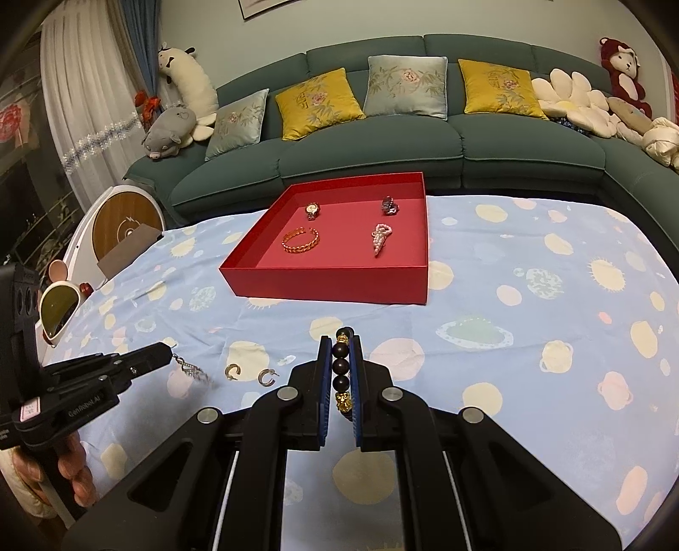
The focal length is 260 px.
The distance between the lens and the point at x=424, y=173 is 0.851 m.
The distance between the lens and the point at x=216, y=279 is 0.370 m.
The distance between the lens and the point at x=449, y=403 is 0.172 m.
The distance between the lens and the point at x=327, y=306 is 0.279 m.
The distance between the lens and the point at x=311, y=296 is 0.285 m.
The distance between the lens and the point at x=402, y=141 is 0.819 m.
